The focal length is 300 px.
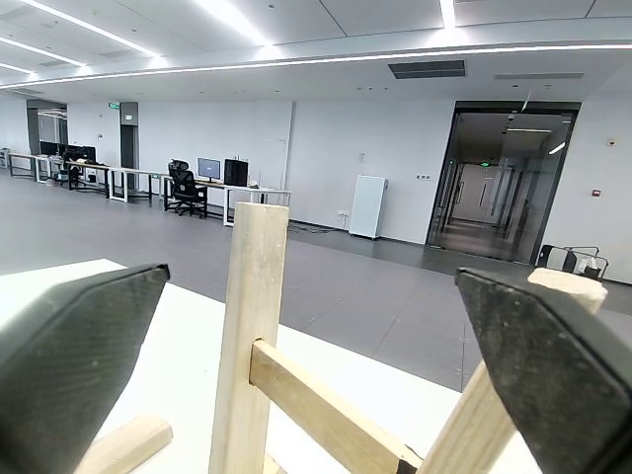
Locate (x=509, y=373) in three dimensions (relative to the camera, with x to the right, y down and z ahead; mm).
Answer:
(45, 28, 69)

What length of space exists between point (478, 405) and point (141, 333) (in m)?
0.111

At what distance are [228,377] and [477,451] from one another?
0.139 m

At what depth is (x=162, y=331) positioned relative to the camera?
1.491 ft

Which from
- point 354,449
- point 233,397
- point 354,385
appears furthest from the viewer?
point 354,385

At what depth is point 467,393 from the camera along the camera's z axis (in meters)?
0.108

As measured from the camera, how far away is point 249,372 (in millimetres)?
192

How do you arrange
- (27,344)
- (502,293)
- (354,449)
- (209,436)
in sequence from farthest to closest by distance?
(209,436) > (354,449) > (502,293) > (27,344)

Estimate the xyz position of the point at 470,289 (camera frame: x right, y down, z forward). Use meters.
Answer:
(0.044, 0.010, 0.084)

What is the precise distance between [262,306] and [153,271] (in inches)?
4.53

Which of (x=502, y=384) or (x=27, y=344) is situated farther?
(x=502, y=384)

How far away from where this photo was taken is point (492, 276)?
78mm

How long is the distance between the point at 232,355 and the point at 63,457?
5.22 inches

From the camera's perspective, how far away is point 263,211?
0.634 ft

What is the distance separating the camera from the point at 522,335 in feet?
0.214

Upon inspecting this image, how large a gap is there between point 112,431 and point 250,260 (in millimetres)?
234

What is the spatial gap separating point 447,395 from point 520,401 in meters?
0.381

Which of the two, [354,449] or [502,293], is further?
[354,449]

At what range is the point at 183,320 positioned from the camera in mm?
496

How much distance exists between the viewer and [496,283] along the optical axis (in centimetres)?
7.5

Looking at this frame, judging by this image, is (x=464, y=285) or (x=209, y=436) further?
(x=209, y=436)

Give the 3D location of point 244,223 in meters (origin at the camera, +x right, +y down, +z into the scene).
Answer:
(-0.045, -0.019, 0.189)

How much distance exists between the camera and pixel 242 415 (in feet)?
0.628
